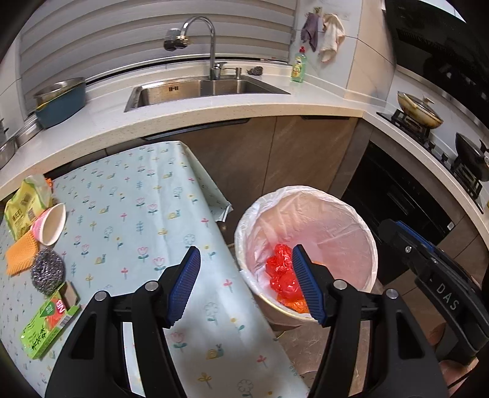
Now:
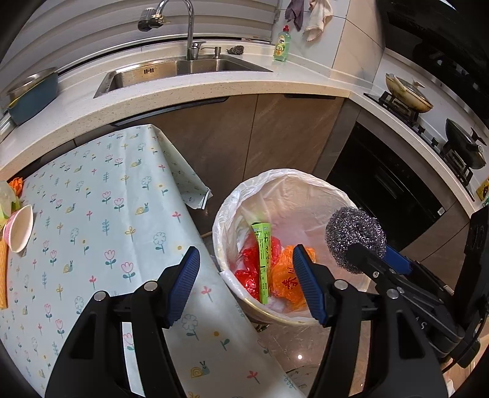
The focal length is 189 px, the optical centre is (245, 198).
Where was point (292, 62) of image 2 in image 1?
[309, 83]
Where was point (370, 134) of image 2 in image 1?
[383, 153]
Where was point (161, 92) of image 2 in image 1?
[189, 112]
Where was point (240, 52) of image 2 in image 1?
[259, 73]
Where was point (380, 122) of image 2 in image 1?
[392, 141]
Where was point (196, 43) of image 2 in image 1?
[218, 63]
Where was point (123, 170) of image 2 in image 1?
[155, 180]
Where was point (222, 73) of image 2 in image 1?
[244, 95]
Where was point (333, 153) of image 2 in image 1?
[348, 172]
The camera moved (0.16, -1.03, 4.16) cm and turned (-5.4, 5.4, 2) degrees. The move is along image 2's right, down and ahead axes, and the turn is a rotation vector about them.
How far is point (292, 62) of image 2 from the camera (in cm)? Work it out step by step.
Same point in image 1: (309, 83)
Lens distortion: too large to triangulate
Estimated depth ≈ 82.6 cm
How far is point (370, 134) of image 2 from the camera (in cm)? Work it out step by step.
Same point in image 1: (383, 153)
Lens distortion: too large to triangulate
Estimated depth ≈ 67.3 cm
